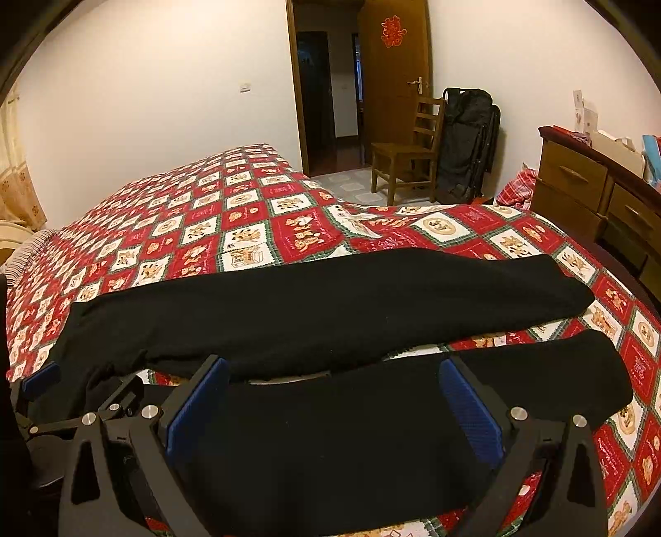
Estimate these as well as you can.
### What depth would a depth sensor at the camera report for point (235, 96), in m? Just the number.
1.60

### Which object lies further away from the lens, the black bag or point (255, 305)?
black bag

